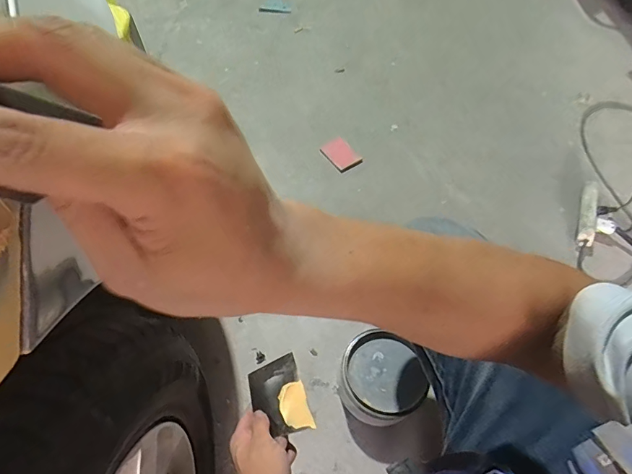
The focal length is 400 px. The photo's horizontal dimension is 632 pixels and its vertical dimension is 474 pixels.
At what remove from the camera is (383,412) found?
0.68 metres

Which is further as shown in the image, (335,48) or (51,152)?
(335,48)

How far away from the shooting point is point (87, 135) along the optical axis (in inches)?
4.11

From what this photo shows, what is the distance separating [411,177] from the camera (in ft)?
3.48

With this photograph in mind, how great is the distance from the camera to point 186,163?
4.48 inches

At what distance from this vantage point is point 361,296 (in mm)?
202

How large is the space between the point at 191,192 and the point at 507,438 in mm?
479

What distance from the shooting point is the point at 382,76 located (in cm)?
126.9

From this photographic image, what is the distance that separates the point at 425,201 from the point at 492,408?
0.65 meters

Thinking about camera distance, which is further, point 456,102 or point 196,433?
point 456,102

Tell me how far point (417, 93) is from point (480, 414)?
98.4 cm

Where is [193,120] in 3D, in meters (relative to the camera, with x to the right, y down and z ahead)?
(-0.039, -0.037, 0.126)

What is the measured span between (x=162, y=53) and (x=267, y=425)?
1.20 metres

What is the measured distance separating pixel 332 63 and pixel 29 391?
48.97 inches

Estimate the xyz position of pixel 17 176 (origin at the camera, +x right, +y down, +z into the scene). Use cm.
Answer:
(-7.6, -1.5, 9.7)

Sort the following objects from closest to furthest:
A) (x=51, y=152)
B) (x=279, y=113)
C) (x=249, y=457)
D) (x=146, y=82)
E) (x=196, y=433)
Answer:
(x=51, y=152) < (x=146, y=82) < (x=249, y=457) < (x=196, y=433) < (x=279, y=113)

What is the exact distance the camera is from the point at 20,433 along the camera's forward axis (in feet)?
0.76

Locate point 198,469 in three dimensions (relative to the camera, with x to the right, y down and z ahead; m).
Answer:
(-0.165, 0.327, 0.556)

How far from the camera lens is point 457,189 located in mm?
1017

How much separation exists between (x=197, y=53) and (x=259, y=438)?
1.19 m

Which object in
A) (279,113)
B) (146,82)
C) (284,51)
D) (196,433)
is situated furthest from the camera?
(284,51)

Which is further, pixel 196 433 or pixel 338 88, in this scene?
pixel 338 88

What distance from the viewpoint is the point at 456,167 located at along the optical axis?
1.05 m
